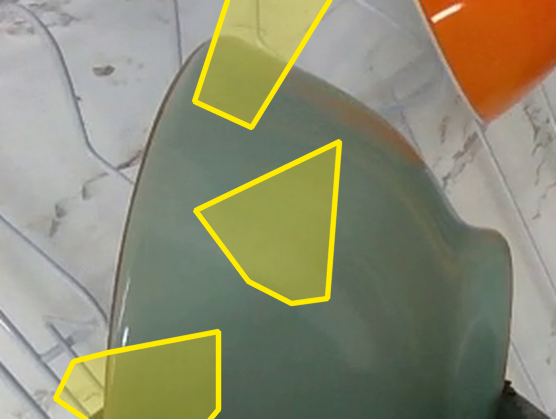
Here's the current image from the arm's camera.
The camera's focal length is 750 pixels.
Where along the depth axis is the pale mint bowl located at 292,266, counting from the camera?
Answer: 4.6 inches
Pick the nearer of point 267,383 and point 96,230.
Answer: point 267,383
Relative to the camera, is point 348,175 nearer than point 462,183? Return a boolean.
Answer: true
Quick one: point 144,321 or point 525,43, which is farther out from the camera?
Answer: point 525,43
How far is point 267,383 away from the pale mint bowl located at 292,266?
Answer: 0.7 inches
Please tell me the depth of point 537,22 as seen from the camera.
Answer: 8.1 inches
